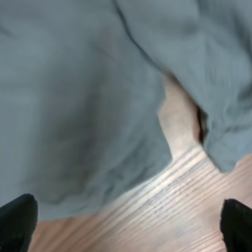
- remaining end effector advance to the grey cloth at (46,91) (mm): 162
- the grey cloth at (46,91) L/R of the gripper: left
